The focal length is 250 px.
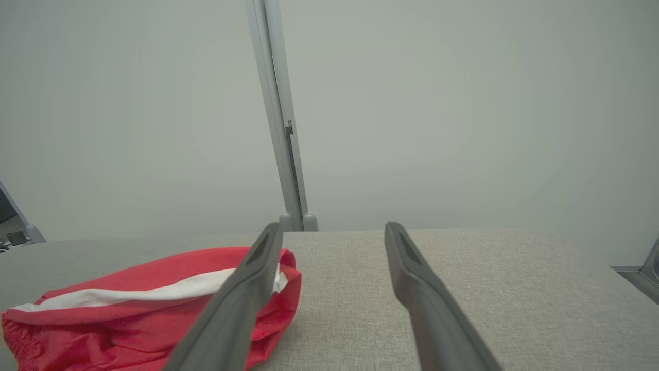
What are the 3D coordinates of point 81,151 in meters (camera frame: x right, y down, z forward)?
(-0.736, -0.159, 0.733)

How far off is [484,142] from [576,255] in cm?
34.9

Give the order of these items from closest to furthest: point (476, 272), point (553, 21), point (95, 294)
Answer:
1. point (95, 294)
2. point (476, 272)
3. point (553, 21)

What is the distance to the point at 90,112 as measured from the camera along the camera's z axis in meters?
0.675

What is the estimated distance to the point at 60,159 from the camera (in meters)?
0.750

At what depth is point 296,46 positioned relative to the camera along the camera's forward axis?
55.7cm

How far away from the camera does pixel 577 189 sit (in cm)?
62.0

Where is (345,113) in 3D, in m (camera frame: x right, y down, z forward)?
(0.038, -0.221, 0.609)

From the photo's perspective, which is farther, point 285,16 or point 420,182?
point 420,182

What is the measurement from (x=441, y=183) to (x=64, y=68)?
102.6 centimetres

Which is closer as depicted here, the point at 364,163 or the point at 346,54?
the point at 346,54

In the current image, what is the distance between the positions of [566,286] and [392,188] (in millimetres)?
441

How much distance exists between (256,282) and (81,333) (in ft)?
0.771

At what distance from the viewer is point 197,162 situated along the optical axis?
71.6cm

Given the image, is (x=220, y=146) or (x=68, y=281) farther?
(x=220, y=146)

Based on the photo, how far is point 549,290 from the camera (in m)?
0.271

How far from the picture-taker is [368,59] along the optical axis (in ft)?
1.810

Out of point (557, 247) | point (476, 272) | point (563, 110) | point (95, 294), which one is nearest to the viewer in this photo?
point (95, 294)

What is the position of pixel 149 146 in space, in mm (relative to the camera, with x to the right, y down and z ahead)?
(-506, -166, 708)

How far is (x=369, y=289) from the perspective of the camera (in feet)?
0.949

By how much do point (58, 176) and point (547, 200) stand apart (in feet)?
4.712

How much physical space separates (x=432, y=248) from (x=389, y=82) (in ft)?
1.294

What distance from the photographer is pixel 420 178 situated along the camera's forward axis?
0.659 m
